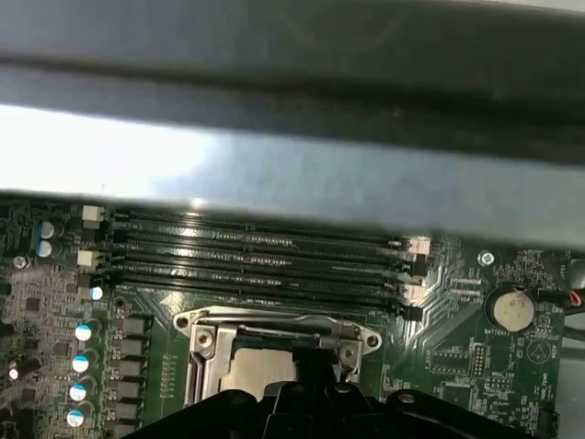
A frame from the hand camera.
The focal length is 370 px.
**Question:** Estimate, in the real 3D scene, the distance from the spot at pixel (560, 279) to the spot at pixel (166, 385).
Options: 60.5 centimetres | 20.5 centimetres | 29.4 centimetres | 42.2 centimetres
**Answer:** 20.5 centimetres

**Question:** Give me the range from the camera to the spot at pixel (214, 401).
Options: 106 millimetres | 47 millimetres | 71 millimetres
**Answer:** 106 millimetres

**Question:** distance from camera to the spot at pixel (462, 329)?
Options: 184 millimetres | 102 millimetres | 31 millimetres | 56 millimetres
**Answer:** 184 millimetres

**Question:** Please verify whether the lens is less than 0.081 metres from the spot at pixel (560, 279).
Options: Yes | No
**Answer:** No

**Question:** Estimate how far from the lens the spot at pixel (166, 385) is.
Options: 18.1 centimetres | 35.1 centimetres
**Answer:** 18.1 centimetres

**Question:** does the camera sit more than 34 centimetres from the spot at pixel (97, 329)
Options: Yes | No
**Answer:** No

